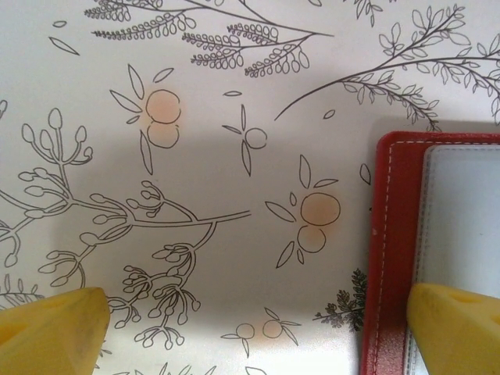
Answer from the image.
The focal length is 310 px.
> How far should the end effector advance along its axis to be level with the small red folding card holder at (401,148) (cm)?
1.6
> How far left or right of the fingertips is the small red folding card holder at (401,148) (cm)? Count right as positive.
4.2
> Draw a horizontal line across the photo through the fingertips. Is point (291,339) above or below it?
below
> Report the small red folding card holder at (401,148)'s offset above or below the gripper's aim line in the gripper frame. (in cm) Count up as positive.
4.3
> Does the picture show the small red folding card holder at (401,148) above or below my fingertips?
above
